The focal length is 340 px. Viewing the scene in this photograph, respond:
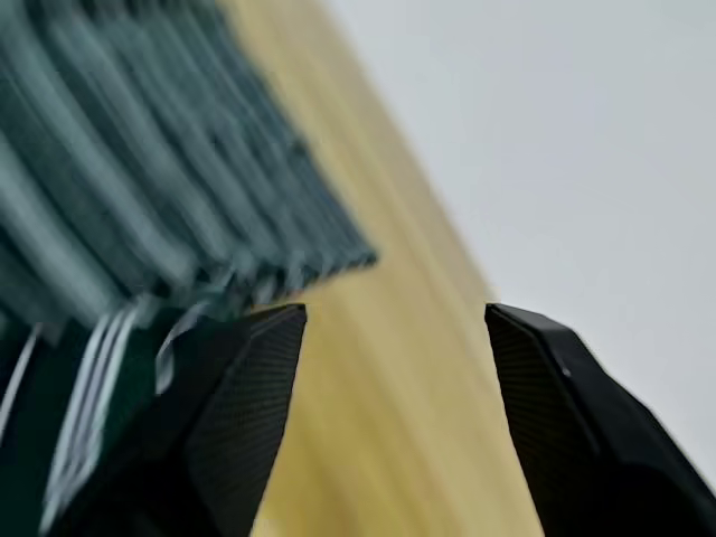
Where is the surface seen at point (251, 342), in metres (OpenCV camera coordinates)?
(-0.023, 0.011, 0.068)

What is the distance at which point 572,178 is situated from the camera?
54.0cm

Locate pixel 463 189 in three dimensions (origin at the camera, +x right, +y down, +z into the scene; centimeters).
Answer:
(17.5, -17.7, 60.4)

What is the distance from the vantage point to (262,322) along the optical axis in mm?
76

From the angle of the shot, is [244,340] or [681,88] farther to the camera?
[681,88]

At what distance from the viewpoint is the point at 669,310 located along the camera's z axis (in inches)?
20.44

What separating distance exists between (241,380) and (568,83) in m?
0.65

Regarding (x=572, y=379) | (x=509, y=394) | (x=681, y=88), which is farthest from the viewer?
(x=681, y=88)

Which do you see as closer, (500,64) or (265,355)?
(265,355)

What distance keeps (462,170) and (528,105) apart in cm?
13.4

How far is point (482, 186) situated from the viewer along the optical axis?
59.1cm

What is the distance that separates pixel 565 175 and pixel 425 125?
24.6 cm

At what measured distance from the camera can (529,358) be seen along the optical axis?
7.1 centimetres

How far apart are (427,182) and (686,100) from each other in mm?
375

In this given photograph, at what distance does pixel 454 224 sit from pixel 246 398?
0.60 metres

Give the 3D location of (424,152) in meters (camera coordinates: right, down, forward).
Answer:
(0.107, -0.247, 0.617)

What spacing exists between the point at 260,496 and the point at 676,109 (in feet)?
2.22

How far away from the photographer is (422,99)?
1.957ft

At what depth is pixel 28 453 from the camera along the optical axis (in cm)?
10.3

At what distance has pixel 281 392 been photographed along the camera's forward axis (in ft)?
0.28

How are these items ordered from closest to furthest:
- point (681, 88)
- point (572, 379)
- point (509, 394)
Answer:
point (572, 379)
point (509, 394)
point (681, 88)

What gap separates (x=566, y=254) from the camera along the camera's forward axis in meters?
0.56
